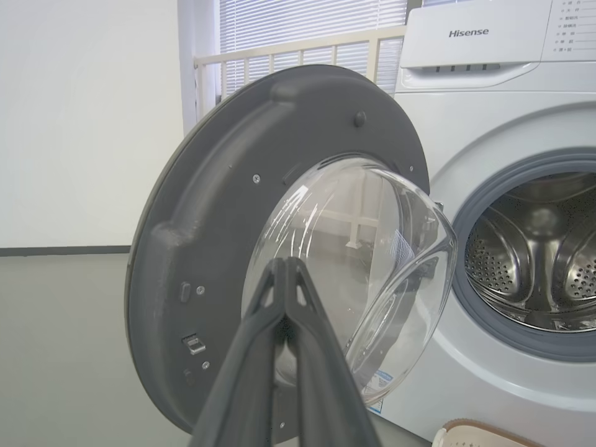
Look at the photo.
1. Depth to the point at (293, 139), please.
274 mm
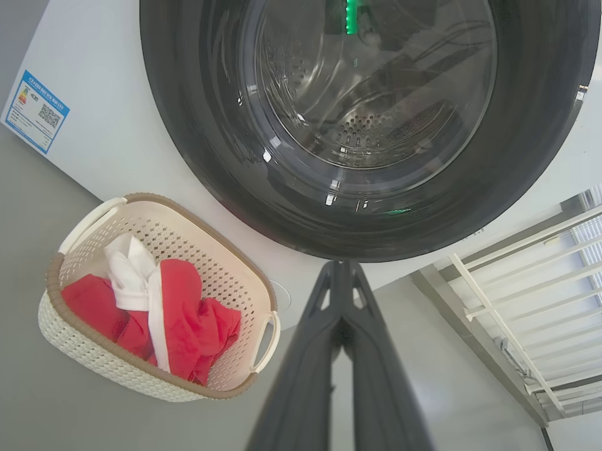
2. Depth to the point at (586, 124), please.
322 mm
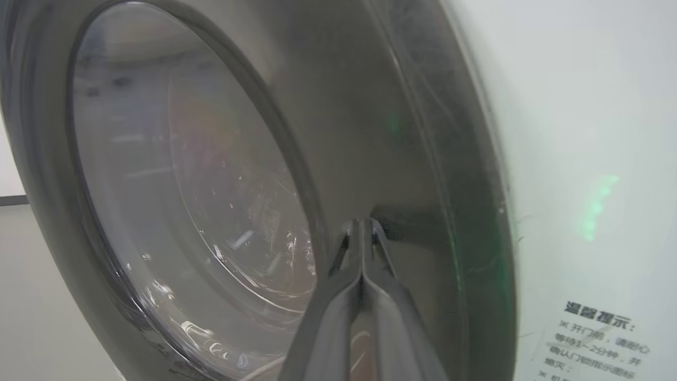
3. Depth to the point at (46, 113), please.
243 mm
